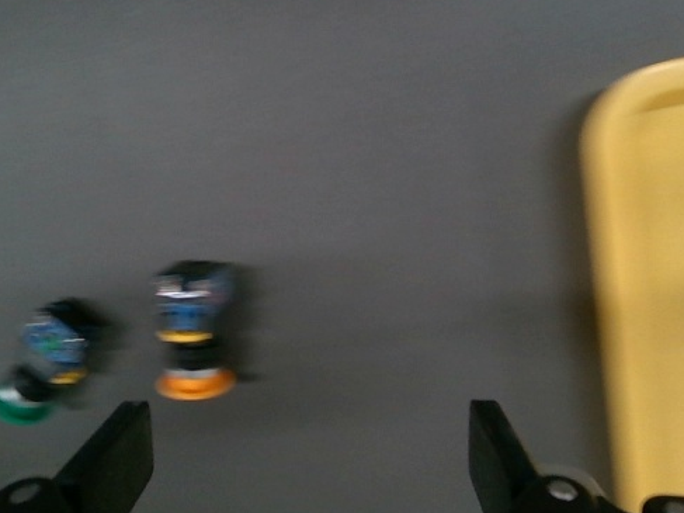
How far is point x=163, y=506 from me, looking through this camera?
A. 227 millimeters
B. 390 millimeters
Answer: B.
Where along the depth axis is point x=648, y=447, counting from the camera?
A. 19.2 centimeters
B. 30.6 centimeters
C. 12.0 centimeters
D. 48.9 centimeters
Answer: B.
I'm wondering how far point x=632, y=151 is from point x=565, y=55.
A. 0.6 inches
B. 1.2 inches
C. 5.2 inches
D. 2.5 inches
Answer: D.
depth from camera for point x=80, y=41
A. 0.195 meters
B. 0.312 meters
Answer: B.
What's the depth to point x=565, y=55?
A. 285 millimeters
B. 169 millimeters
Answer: A.
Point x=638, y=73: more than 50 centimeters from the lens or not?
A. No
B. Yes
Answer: A.
